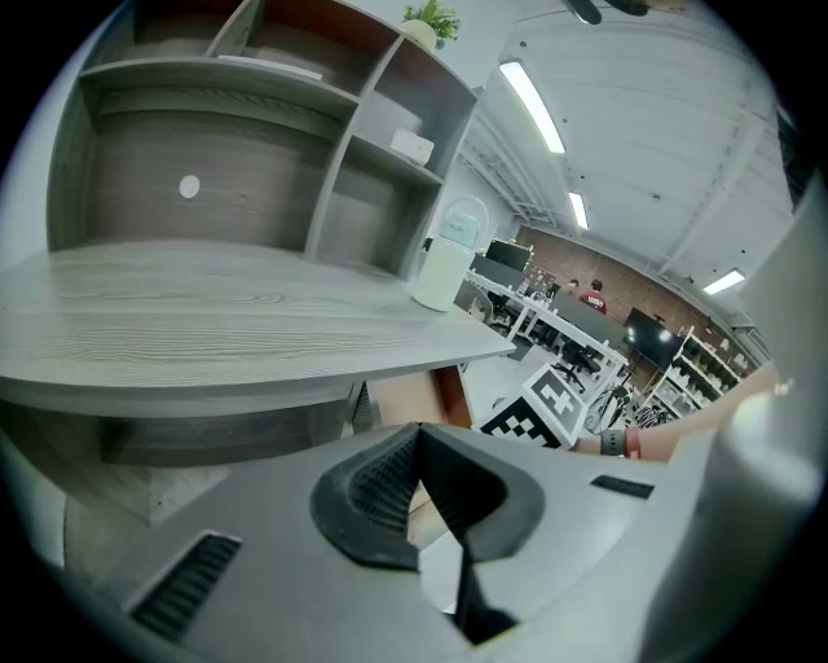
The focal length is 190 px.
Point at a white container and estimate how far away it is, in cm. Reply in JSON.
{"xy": [449, 259], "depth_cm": 32.4}
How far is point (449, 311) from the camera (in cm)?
39.7
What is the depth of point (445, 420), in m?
0.342
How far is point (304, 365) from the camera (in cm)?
12.6
